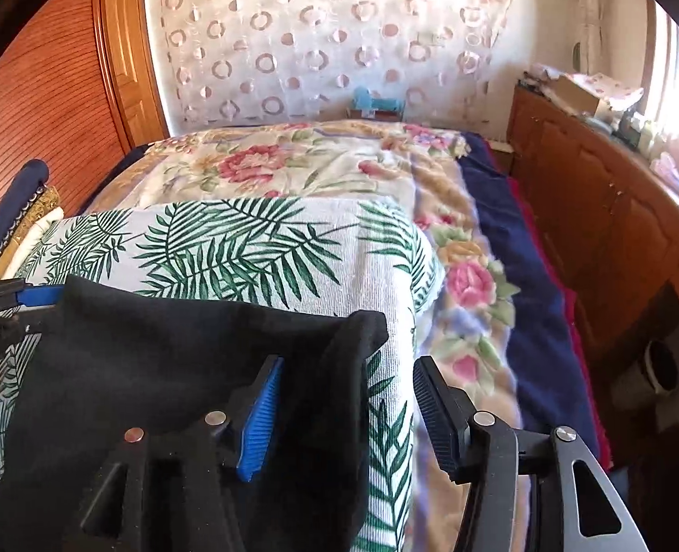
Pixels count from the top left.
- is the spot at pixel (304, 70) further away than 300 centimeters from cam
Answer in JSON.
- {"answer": false}
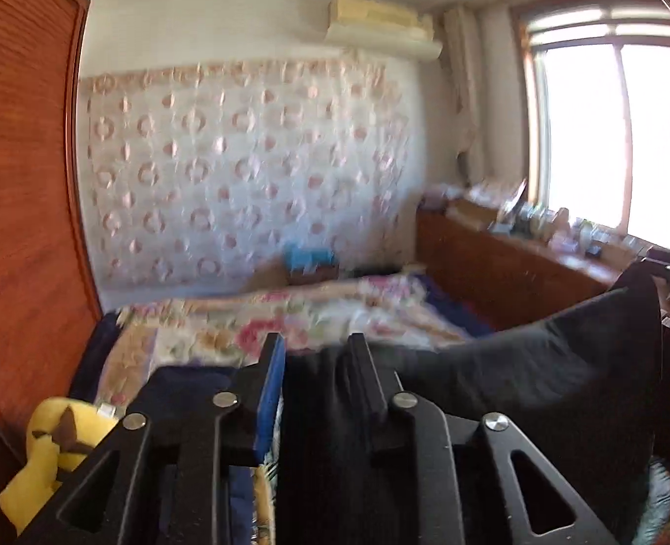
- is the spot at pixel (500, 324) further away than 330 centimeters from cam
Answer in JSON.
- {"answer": false}
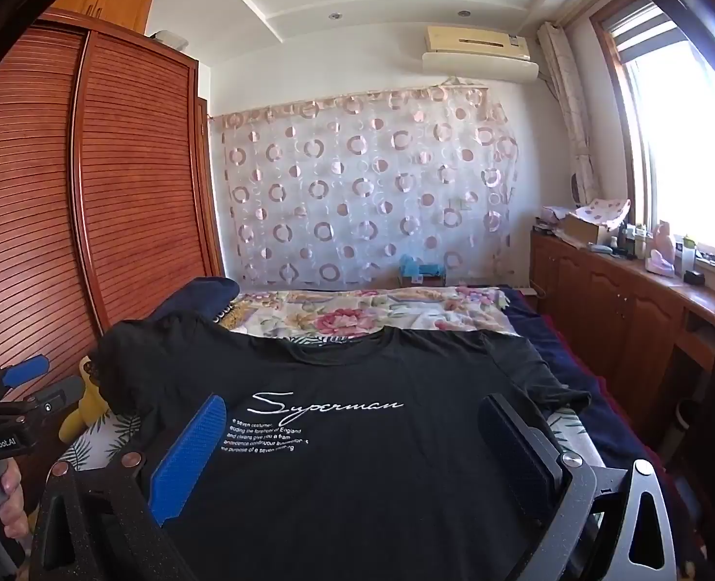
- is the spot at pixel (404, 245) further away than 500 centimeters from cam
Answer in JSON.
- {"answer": false}
